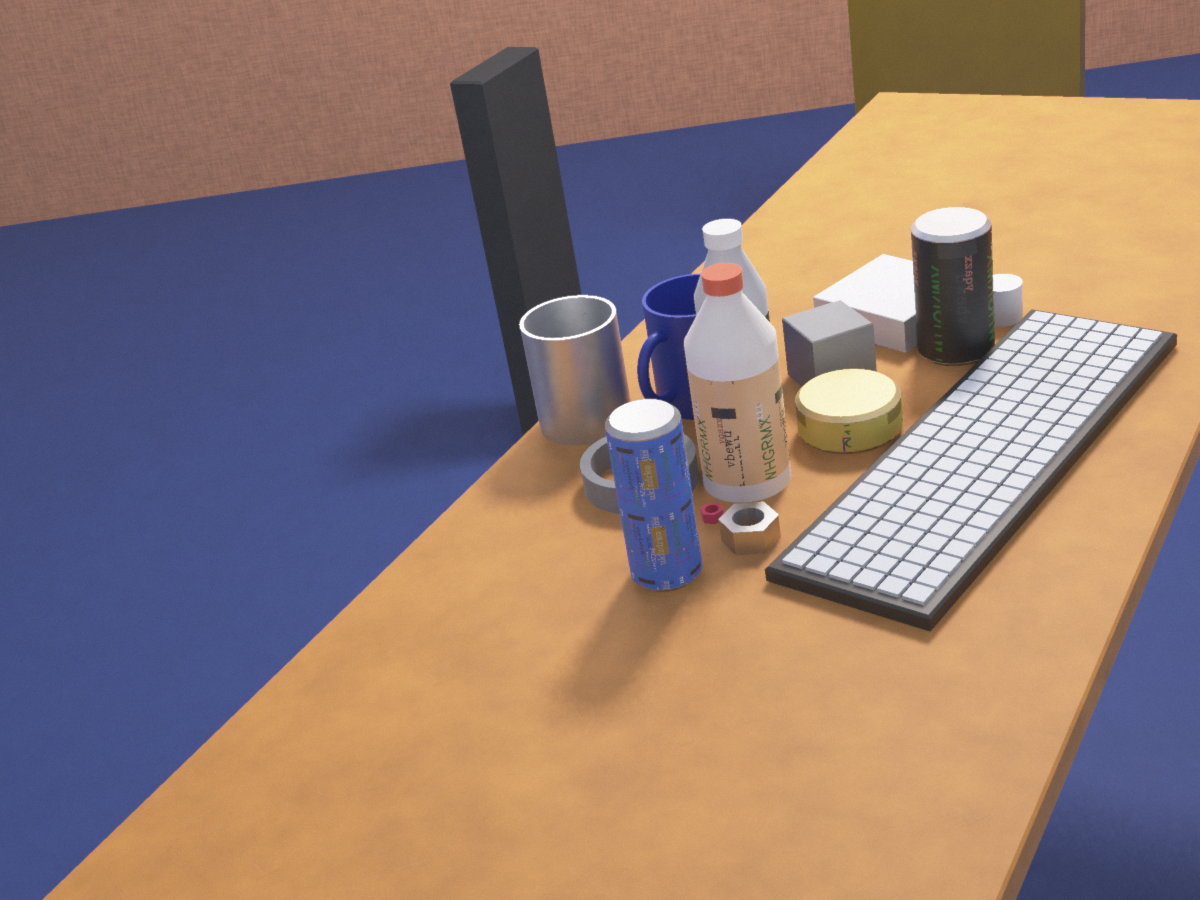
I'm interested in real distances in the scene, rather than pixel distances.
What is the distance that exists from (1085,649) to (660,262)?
2.74m

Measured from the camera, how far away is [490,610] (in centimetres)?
113.9

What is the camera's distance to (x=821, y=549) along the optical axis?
3.663 feet

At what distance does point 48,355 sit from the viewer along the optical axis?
3.76 metres

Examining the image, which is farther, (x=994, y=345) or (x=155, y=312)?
(x=155, y=312)

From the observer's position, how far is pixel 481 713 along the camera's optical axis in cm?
104.0

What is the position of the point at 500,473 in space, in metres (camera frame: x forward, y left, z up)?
(1.305, 0.083, -0.020)

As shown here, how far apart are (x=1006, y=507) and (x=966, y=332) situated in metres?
0.24

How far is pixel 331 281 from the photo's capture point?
388.1 centimetres

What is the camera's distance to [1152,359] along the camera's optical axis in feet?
4.18

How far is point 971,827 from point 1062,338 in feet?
1.84

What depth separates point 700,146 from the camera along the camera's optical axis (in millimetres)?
4302

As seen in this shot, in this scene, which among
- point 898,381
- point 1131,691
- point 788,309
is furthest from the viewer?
point 1131,691

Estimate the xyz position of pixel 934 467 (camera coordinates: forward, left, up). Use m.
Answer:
(1.181, -0.253, -0.013)

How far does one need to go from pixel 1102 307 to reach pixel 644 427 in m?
0.54

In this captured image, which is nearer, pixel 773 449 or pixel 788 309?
pixel 773 449

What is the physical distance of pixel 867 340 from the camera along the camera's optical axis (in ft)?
4.32
